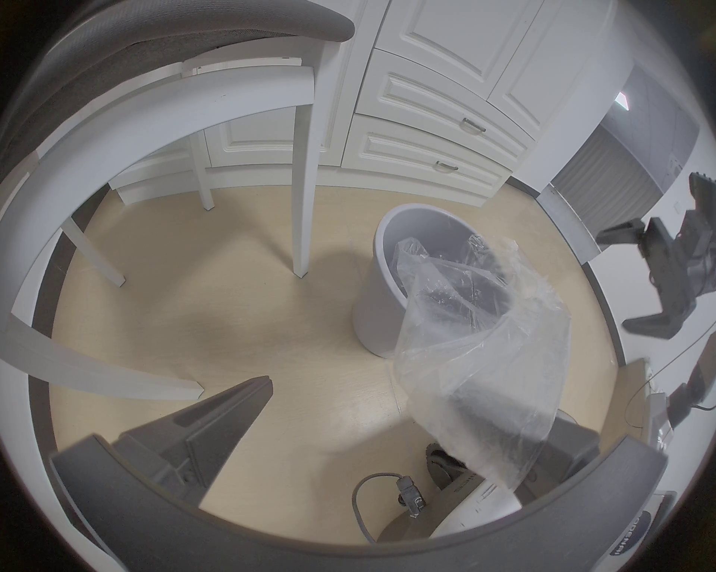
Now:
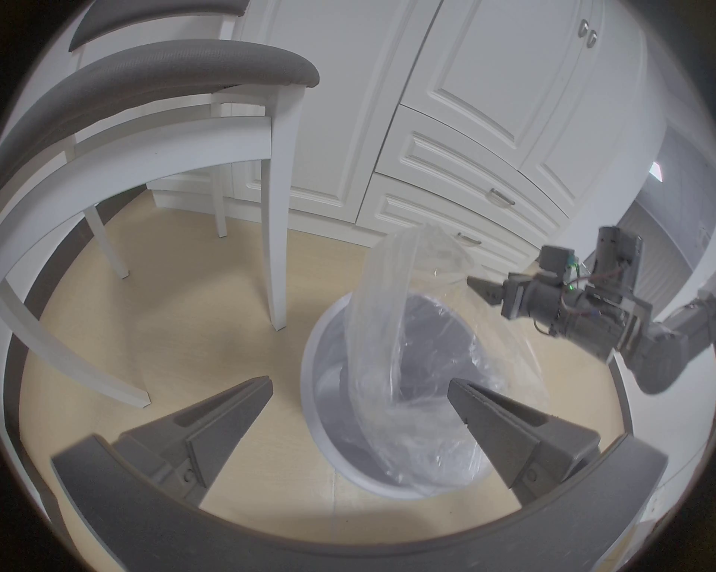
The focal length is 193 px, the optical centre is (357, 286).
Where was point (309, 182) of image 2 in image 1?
[291, 133]
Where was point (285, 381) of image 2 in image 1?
[325, 318]
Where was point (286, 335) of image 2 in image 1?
[311, 279]
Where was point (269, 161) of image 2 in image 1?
[310, 106]
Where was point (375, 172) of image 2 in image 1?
[355, 113]
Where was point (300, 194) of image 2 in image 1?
[282, 147]
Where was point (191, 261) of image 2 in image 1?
[188, 241]
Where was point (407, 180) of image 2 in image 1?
[387, 117]
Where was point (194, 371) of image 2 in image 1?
[236, 340]
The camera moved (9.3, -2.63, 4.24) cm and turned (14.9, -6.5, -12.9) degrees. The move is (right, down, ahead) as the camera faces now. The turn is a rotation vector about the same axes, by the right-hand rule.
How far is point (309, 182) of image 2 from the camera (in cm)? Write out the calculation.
Match in image 1: (291, 133)
Lens distortion: too large to triangulate
Depth ≈ 49.7 cm
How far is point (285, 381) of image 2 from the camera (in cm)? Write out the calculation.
Match in image 1: (325, 318)
Lens distortion: too large to triangulate
Depth ≈ 34.3 cm
